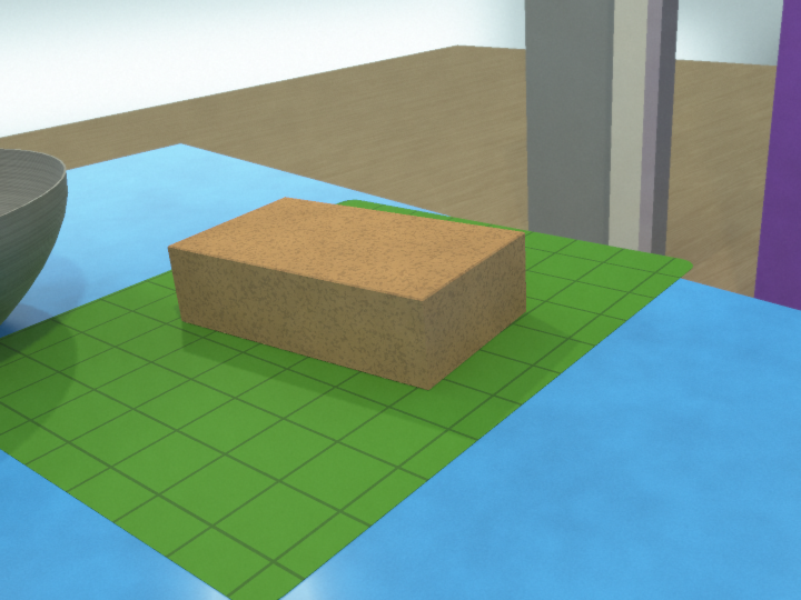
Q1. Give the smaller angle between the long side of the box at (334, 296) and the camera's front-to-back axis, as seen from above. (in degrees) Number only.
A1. 53

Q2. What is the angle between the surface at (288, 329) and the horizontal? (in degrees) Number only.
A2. 90

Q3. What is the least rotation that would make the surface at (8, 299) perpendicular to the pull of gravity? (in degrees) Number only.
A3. 49

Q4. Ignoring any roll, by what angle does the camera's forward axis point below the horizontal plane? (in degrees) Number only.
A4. 24

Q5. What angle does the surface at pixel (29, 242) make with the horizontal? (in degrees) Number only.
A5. 70

